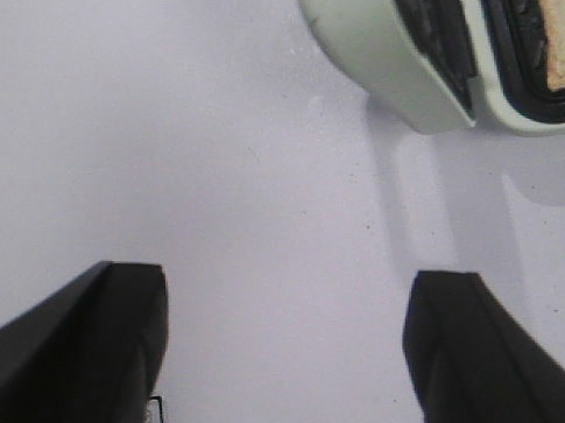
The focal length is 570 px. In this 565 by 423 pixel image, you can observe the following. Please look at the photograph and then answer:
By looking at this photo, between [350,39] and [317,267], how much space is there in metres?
0.251

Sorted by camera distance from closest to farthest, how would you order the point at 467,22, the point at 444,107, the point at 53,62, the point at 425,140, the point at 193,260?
the point at 444,107, the point at 467,22, the point at 425,140, the point at 193,260, the point at 53,62

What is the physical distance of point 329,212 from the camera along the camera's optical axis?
0.414 m

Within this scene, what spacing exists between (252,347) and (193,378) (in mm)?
51

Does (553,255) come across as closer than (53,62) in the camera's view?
Yes

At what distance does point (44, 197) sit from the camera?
493mm

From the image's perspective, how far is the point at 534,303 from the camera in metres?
0.366

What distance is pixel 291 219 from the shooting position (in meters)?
0.422

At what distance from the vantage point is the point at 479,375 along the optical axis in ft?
0.279

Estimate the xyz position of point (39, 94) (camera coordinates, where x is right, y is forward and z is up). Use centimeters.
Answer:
(-21.6, 50.9, 10.4)

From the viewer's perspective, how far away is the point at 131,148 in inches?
18.62

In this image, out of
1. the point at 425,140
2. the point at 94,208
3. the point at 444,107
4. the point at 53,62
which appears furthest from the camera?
the point at 53,62

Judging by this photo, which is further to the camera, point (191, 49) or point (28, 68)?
point (28, 68)

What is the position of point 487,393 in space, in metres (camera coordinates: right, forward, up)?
(0.029, 0.082, -0.025)

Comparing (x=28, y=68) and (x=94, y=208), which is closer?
(x=94, y=208)

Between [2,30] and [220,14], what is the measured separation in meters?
0.222

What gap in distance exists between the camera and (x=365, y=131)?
412 mm

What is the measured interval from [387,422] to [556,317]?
128mm

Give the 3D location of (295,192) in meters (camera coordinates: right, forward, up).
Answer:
(0.010, 0.424, 0.014)

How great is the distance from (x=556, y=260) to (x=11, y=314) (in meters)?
0.421

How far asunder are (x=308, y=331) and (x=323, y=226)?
75 millimetres

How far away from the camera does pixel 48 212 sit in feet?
1.605

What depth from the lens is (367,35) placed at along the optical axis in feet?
0.586
